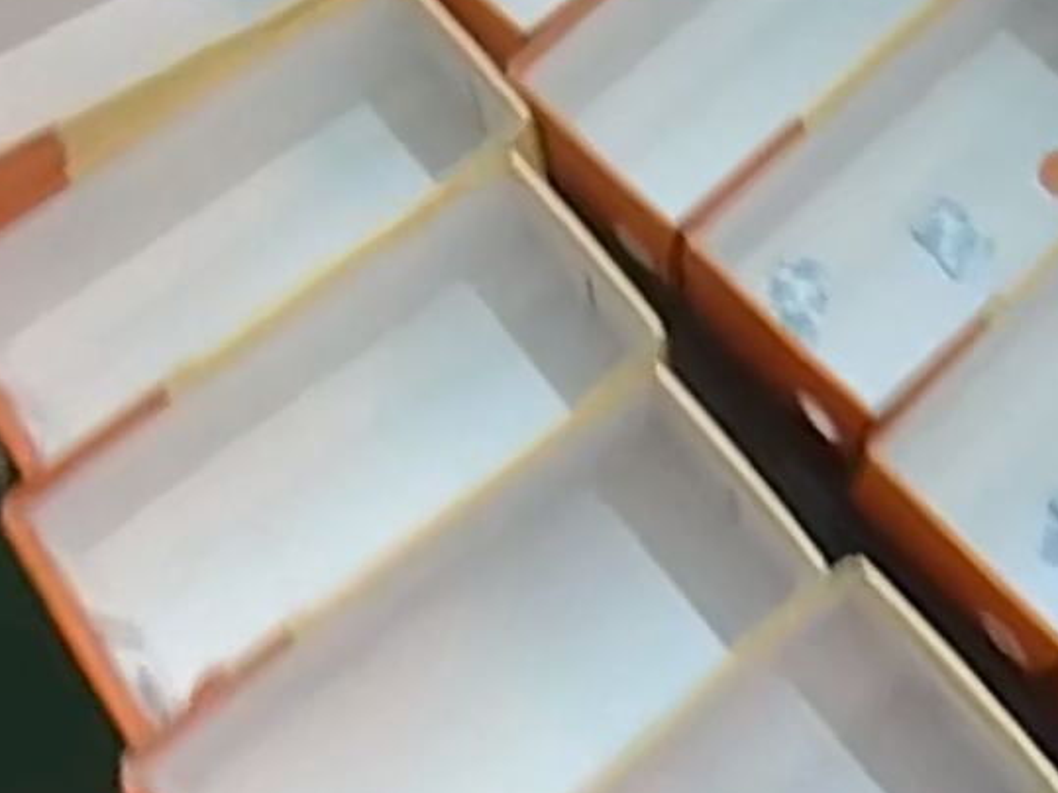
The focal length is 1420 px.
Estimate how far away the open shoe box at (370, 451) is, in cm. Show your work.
Endpoints: (60, 631), (587, 233)
Physical size ≈ 31.5 cm
Apparent size = sqrt((587 - 60)^2 + (631 - 233)^2) = 660 px
Distance = focal length * physical size / apparent size = 1420 * 31.5 / 660 = 67.8 cm
